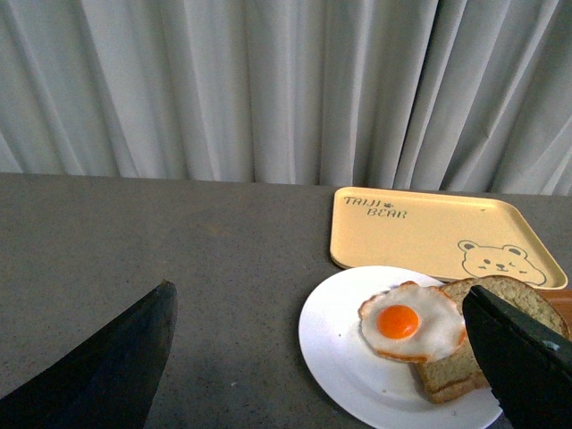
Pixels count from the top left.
> which direction should the robot hand go, and how much, to face the plate at column 349, row 357 straight on
Report lengths in metres.
0.056 m right and 0.234 m down
